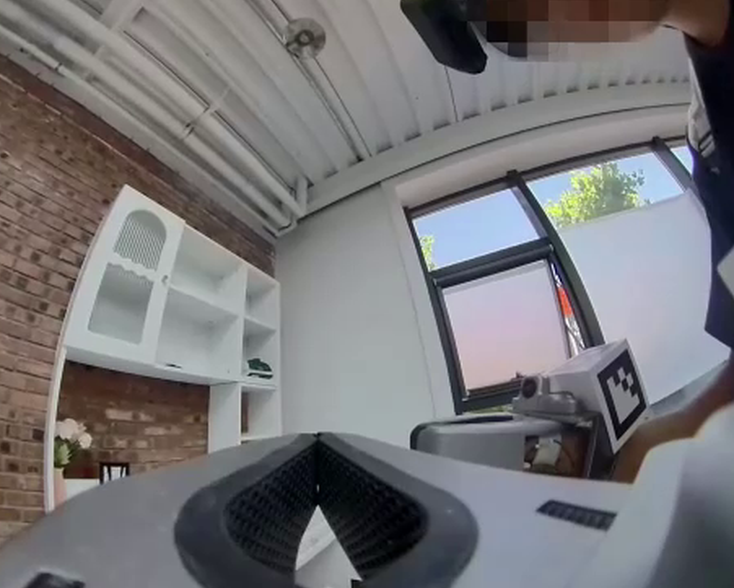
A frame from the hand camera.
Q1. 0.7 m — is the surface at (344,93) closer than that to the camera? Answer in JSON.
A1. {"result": false}

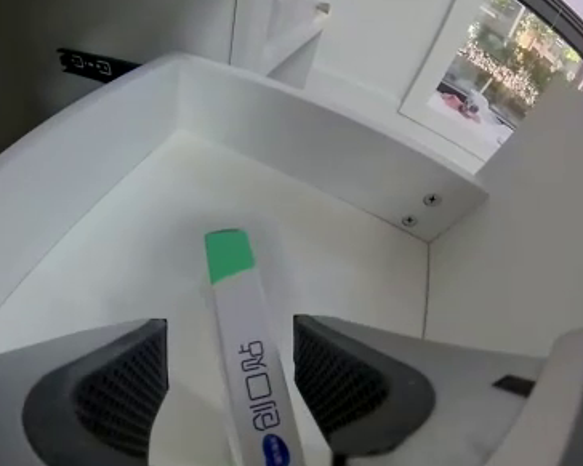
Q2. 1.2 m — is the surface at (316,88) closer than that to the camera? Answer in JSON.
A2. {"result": true}

